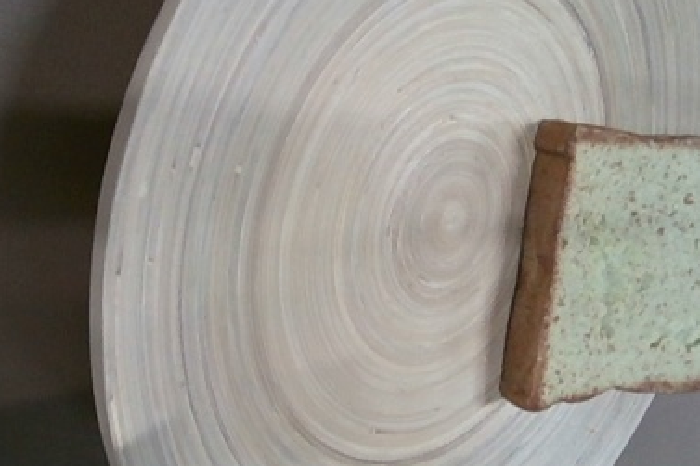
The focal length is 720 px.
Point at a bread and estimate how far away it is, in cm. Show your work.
Location: (663, 244)
Edges: (645, 391), (674, 136)
Apparent size = √((674 − 645)² + (391 − 136)²) = 257 px
True size ≈ 10.7 cm
Depth = focal length × true size ÷ apparent size = 720 × 10.7 ÷ 257 = 30.0 cm
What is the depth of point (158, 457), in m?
0.183
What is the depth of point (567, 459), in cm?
31.7
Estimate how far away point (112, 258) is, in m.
0.155
